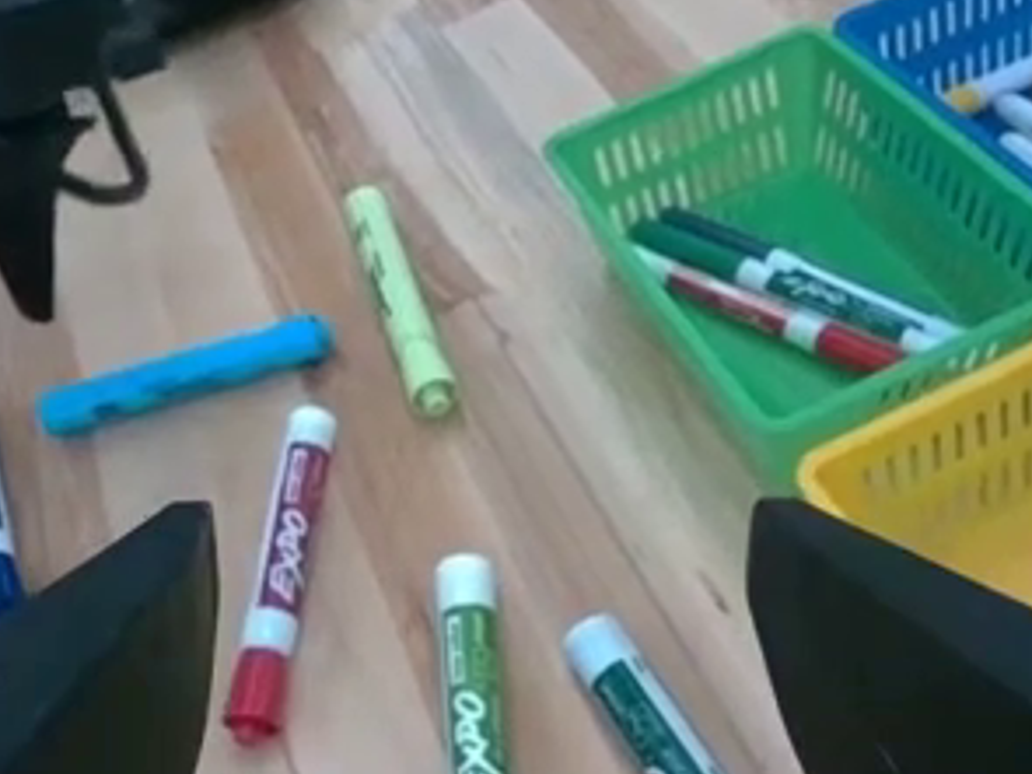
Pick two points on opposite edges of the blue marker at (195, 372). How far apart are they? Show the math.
True size ≈ 12.1 cm
Opposite edges: (40, 419), (328, 333)
Apparent size = √((328 - 40)² + (419 - 333)²) = 301 px
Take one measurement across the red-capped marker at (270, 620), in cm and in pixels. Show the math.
True size ≈ 11.9 cm
Opposite edges: (248, 745), (310, 407)
Apparent size = √((310 - 248)² + (745 - 407)²) = 344 px
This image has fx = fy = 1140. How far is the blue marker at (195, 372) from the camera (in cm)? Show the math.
Distance = focal length × true size / apparent size = 1140 × 12.1 / 301 = 45.8 cm
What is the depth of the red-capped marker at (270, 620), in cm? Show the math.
Distance = focal length × true size / apparent size = 1140 × 11.9 / 344 = 39.4 cm
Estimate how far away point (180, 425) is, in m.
0.446
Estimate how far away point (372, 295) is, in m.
0.463
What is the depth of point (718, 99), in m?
0.416
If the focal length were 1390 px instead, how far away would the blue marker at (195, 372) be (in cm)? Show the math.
Distance = focal length × true size / apparent size = 1390 × 12.1 / 301 = 55.9 cm
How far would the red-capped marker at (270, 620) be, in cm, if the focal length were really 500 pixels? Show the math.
Distance = focal length × true size / apparent size = 500 × 11.9 / 344 = 17.3 cm
